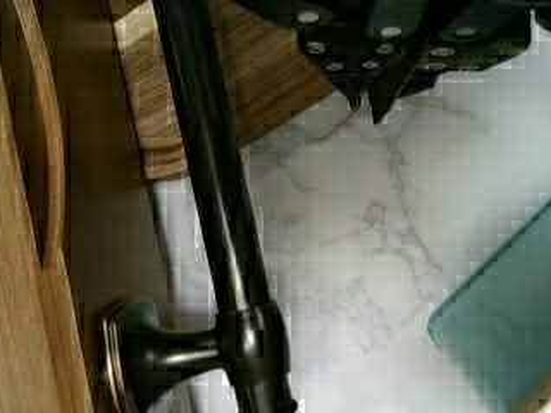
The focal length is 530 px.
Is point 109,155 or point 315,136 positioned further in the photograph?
point 315,136

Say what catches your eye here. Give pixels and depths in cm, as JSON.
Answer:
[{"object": "handle bar", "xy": [214, 198], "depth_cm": 20.8}]

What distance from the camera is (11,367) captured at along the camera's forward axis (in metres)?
0.272

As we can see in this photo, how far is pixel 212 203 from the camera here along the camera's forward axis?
0.209 meters

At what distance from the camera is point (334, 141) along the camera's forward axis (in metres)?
0.284

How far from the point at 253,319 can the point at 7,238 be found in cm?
14.9

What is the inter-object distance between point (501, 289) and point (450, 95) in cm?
10.2

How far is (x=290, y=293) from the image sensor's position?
28.7cm

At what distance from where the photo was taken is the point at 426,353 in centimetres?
27.9

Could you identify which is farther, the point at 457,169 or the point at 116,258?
the point at 457,169

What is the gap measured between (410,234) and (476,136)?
2.36 inches

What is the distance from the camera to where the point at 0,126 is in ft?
0.892

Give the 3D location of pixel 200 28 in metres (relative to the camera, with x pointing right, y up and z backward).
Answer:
(-0.030, 0.071, -0.211)

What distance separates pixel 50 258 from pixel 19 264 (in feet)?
0.340

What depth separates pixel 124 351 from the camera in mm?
194

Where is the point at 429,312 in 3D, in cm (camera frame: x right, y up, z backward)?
(8.0, -5.5, -27.8)

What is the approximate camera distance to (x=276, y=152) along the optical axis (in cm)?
28.8

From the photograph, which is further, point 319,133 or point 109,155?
point 319,133
